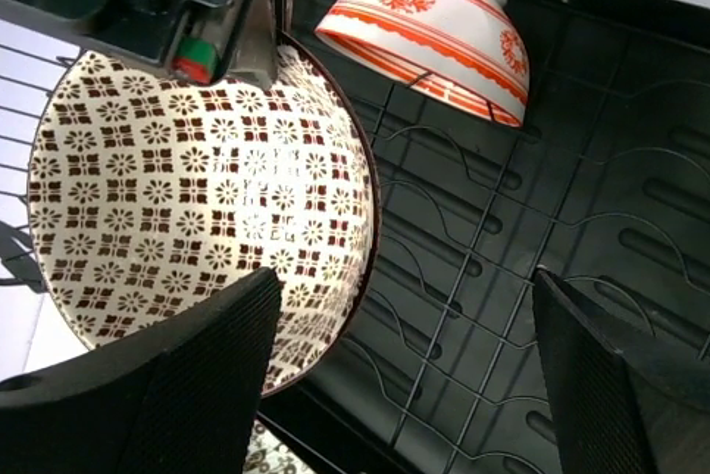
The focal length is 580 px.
What lateral offset do the fingertips have to make up to be aligned with the patterned bowl at (169,187)? (in centimeters) No need to be exact. Tell me briefly. -> Estimate: 9 centimeters left.
fingertips—the dish rack at (698,168) distance? (in centimeters) No need to be exact. Tell me briefly. -> About 21 centimeters.
How far away from the viewer does the patterned bowl at (169,187) sit? (in centimeters) No need to be exact. Tell me briefly. -> The depth is 21 centimeters.
